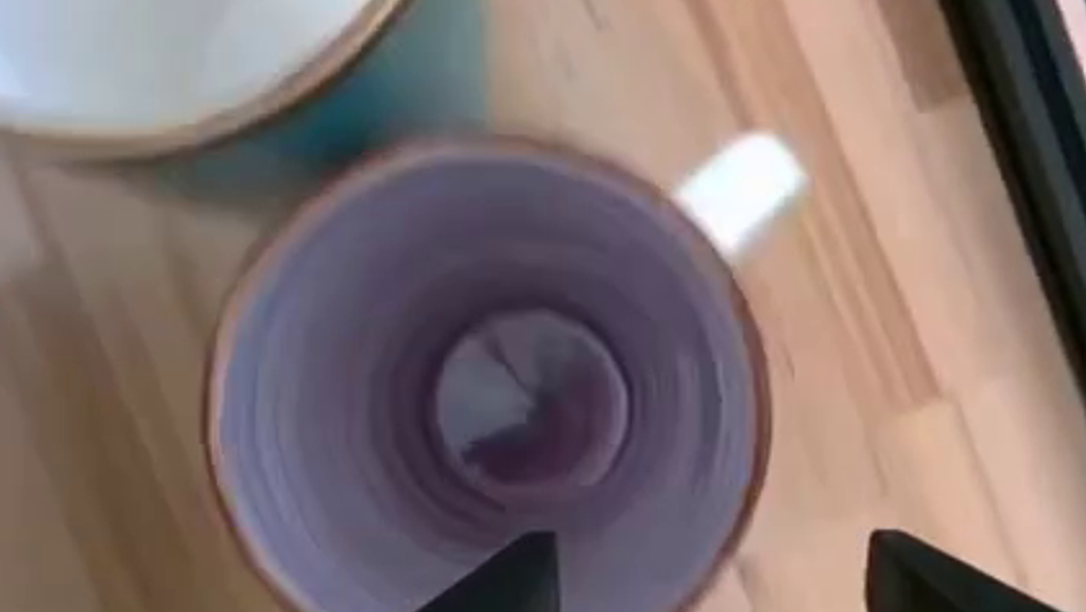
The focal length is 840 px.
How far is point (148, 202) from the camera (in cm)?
22.7
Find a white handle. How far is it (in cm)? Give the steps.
Pixel: (739, 192)
Edges: (715, 155), (772, 221)
Size in pixels = sqrt((772 - 715)^2 + (221 - 155)^2) = 87 px
Actual size ≈ 2.4 cm
Depth = focal length * actual size / size in pixels = 840 * 2.4 / 87 = 23.2 cm
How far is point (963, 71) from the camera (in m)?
0.240
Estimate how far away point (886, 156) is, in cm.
24.1
